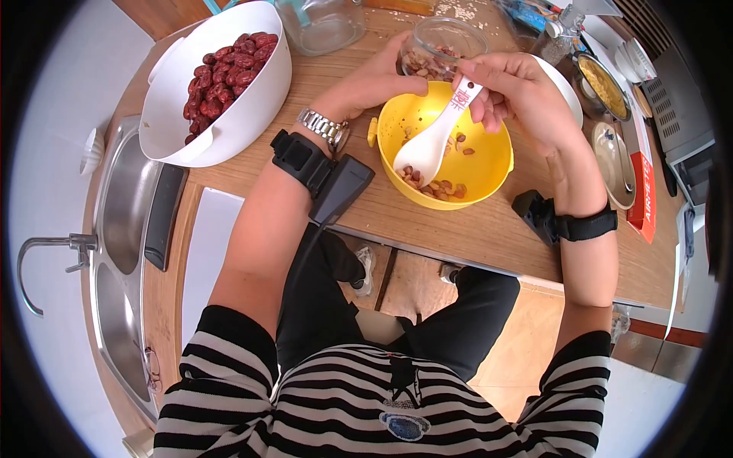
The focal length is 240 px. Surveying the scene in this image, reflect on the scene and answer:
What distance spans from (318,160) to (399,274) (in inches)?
32.52

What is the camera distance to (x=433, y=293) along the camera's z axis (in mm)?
949

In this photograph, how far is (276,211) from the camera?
7.87 inches

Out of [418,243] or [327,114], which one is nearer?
[327,114]

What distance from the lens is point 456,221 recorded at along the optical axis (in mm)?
237

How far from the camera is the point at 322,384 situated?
180 mm

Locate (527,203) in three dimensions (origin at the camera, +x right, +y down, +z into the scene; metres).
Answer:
(0.162, -0.018, 0.196)

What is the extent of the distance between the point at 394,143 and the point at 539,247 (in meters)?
0.21

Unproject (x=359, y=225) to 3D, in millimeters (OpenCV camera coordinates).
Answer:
(-7, 4, 242)

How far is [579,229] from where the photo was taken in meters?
0.15

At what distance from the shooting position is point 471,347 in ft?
1.34

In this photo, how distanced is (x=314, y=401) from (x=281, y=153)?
0.22 meters

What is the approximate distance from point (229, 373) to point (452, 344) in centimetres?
41.6

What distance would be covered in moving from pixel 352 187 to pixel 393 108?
9.6 cm

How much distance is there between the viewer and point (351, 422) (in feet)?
0.47

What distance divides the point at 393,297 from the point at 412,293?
0.08 m

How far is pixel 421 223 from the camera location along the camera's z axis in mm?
240

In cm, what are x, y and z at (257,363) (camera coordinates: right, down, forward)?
(-8.3, 10.9, 14.3)

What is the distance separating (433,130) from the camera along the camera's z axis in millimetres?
190
